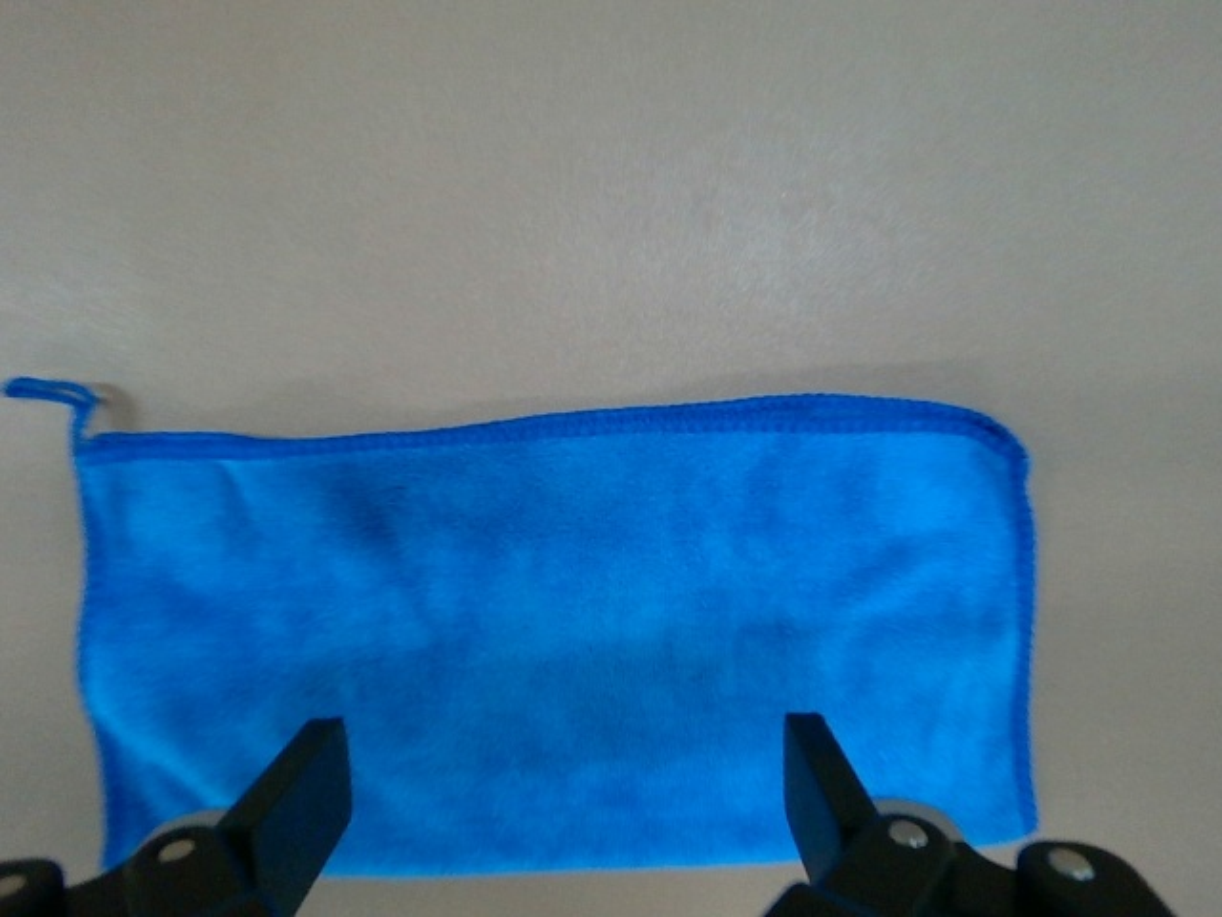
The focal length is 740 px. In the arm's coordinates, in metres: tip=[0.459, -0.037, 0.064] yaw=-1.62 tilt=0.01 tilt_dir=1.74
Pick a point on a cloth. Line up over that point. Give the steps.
Cloth: pixel (562, 619)
Going straight down, the gripper lands at: (581, 628)
Offset right in the picture ≈ -0.006 m
Offset up in the picture ≈ 0.004 m
Picture right, in the arm's axes = (cos(yaw), sin(yaw)) = (cos(-1.62), sin(-1.62)) = (-0.049, -0.999)
Picture up, in the arm's axes = (-sin(yaw), cos(yaw)) = (0.999, -0.049)
Move = offset right * picture right + offset up * picture up = -0.006 * (-0.049, -0.999) + 0.004 * (0.999, -0.049) = (0.004, 0.006) m
Goal = tip + move = (0.459, -0.037) + (0.004, 0.006) = (0.463, -0.031) m
Length of the move = sqrt(0.004^2 + 0.006^2) = 0.007 m
Lined up to begin with (within 0.02 m)? 0.007 < 0.02, so yes
